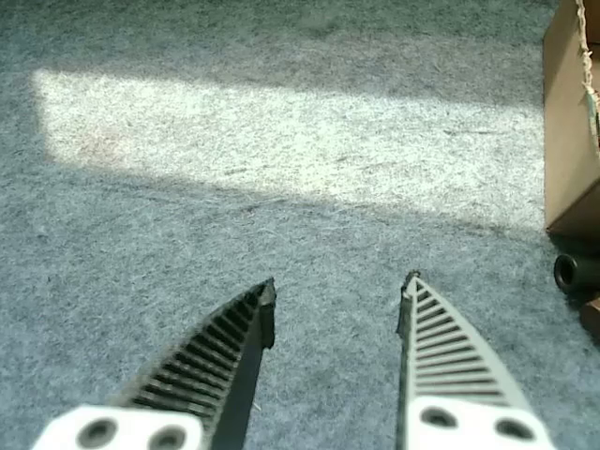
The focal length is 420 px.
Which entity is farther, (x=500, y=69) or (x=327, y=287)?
(x=500, y=69)

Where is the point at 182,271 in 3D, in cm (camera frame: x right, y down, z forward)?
(-6.0, 2.4, 21.6)

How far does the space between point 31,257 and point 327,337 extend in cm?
16.1

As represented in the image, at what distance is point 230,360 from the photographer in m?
0.097

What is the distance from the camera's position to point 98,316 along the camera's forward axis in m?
0.207

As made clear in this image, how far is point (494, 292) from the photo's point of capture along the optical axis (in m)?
0.204

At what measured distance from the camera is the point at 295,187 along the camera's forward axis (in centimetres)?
23.7

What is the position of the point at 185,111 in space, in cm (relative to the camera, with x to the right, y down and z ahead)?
(-7.3, -7.2, 26.7)

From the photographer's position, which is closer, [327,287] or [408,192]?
[327,287]

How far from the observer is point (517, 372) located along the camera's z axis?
0.188m

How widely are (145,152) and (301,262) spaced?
0.389 feet

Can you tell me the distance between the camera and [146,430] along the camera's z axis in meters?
0.072

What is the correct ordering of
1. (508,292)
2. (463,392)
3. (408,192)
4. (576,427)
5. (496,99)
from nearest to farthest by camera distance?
1. (463,392)
2. (576,427)
3. (508,292)
4. (408,192)
5. (496,99)

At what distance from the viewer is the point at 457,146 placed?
0.805 feet

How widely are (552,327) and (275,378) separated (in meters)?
0.130

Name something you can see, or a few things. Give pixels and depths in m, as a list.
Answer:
- flat grey carpet (188,216): 0.232 m

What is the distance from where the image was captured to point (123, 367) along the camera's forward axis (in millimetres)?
196

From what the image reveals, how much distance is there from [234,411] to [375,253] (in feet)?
0.455
